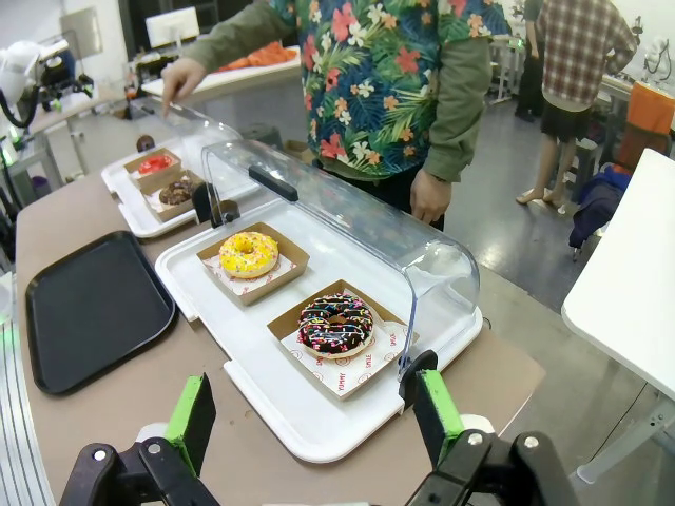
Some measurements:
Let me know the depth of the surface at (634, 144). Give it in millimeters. 1535 millimeters.
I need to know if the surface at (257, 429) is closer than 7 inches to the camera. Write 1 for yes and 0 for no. 0
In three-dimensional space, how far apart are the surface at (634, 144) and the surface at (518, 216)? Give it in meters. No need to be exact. 0.85 meters.
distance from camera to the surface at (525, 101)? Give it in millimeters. 3290 millimeters.
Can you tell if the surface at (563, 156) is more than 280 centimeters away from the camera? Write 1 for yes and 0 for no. 0
